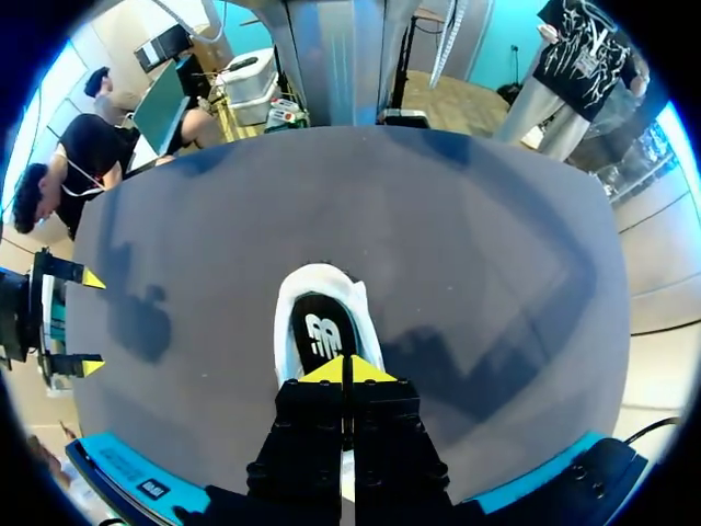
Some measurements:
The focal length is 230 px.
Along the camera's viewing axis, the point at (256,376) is 10.1 inches out.
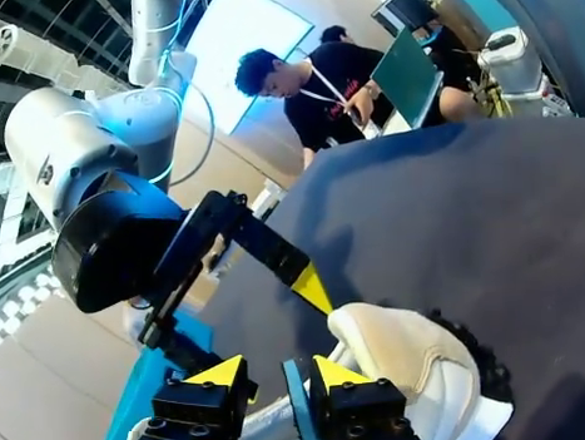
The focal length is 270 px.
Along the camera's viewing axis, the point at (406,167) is 14.9 inches out.
